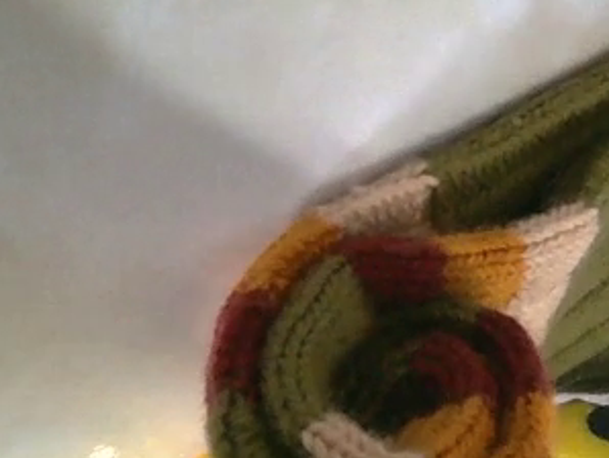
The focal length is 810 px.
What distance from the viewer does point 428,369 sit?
76 millimetres

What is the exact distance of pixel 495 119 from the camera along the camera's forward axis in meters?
0.08

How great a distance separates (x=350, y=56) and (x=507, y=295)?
33 mm

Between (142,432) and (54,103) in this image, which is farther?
(142,432)

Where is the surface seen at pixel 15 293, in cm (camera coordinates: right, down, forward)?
(-2.1, 0.5, 6.0)

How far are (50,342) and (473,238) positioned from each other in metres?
0.04

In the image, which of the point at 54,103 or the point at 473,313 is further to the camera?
the point at 473,313

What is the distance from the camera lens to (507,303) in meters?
0.08

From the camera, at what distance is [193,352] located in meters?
0.08

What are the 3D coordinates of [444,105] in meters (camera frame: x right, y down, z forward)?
(0.013, -0.012, 0.075)

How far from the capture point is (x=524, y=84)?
0.265 ft

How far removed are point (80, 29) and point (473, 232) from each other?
45 mm

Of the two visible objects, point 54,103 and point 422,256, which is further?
point 422,256

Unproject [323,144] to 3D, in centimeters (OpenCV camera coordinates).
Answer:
(0.2, -0.7, 6.8)

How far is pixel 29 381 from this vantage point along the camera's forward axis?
6.8 centimetres

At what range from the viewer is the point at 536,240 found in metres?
0.08

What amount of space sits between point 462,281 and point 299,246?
0.055 ft

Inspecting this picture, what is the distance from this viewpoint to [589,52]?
0.08 m

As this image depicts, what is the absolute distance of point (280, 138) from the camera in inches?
2.53

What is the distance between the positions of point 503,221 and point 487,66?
20 millimetres
